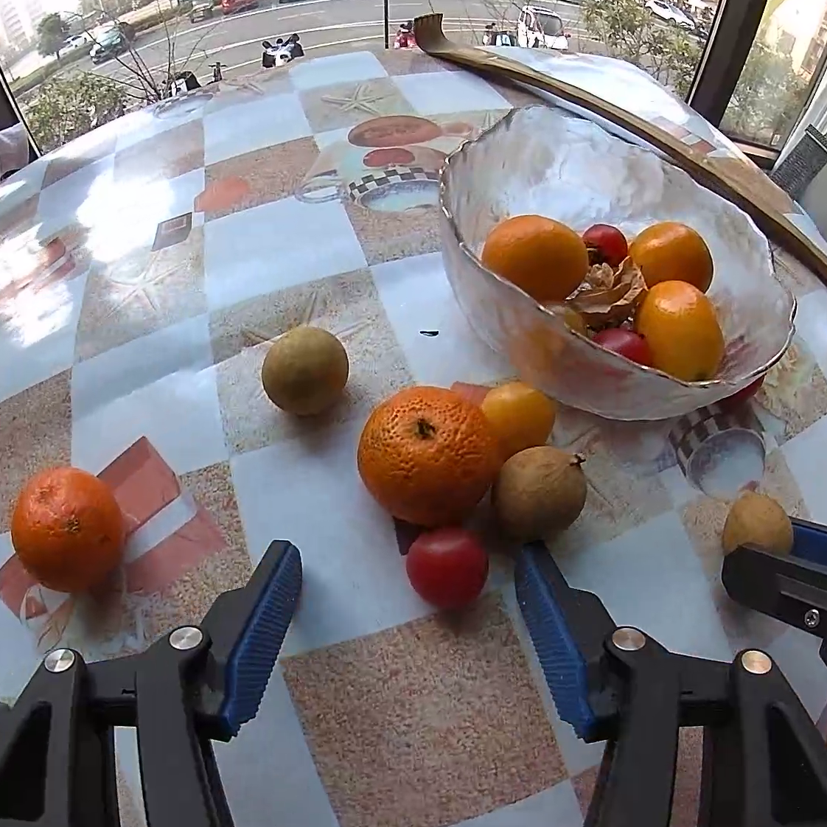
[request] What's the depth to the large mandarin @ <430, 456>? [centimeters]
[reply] 10.7 cm
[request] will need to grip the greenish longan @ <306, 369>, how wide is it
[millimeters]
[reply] 26 mm
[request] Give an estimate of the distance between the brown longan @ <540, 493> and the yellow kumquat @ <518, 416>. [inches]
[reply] 0.9 in
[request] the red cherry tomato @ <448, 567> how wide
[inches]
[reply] 0.8 in
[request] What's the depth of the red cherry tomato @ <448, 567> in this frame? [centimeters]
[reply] 10.7 cm
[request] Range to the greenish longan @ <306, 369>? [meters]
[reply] 0.127 m
